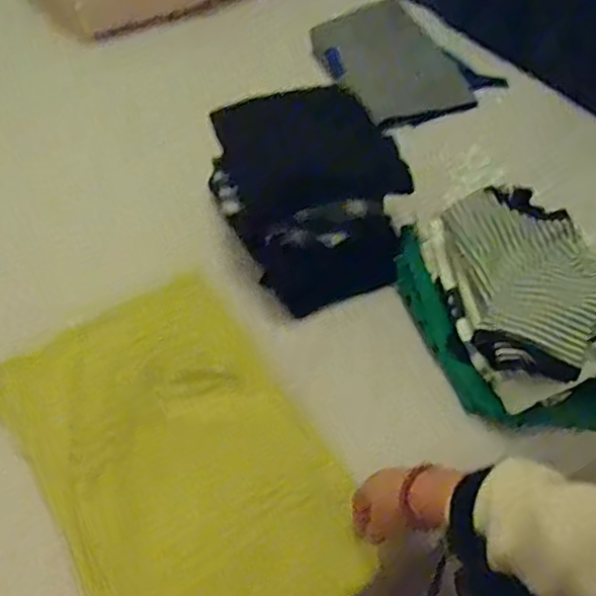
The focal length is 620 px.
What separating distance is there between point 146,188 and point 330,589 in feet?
4.24

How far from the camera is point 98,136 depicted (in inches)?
63.55

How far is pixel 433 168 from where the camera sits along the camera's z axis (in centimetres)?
106.4

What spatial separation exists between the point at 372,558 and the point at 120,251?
126.2cm

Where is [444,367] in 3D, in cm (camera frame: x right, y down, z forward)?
(18.2, 8.7, 76.4)

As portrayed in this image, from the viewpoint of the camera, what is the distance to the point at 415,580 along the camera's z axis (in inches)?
23.64

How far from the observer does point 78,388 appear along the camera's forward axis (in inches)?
28.74

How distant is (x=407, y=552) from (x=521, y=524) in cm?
21.9

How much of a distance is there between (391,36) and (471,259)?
2.289 ft

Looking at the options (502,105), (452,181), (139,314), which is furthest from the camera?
(502,105)

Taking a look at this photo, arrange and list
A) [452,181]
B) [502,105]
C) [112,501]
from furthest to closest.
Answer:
[502,105], [452,181], [112,501]

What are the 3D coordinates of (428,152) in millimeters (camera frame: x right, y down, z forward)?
(226, -252, 1070)

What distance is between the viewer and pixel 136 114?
1591 millimetres

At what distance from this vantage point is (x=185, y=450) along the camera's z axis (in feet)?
2.24

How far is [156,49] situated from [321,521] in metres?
1.31

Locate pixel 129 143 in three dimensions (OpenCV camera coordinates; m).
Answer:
(-0.450, -0.412, 1.641)

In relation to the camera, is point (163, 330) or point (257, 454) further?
point (163, 330)

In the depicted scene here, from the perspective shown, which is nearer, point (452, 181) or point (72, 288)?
point (452, 181)

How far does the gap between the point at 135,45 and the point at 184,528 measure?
128.8 centimetres

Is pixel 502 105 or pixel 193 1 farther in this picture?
pixel 193 1

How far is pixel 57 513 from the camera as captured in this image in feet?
2.08

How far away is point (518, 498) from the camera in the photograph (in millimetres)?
422

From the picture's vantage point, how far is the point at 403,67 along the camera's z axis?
125.5cm
